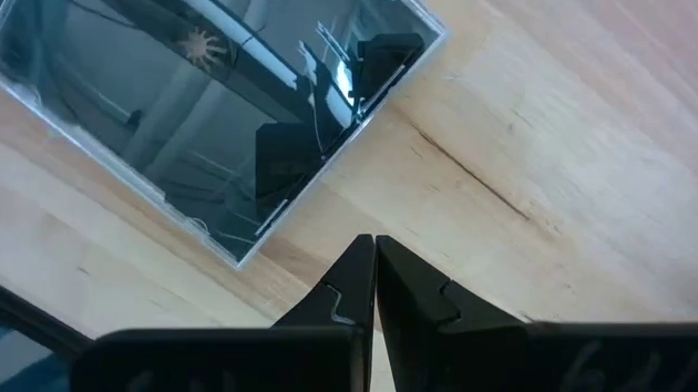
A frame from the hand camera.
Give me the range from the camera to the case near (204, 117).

145 mm

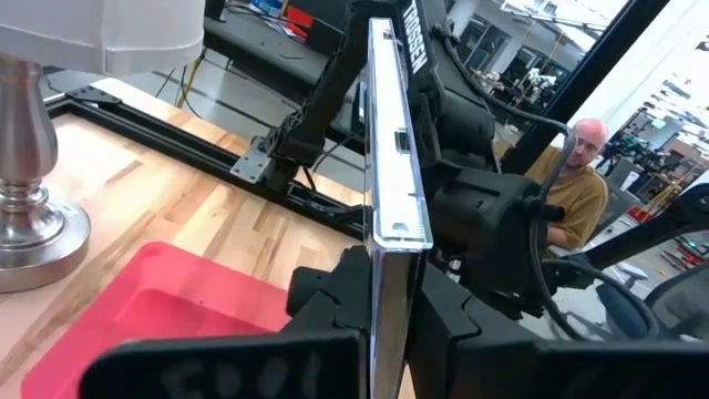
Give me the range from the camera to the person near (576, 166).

1773 mm

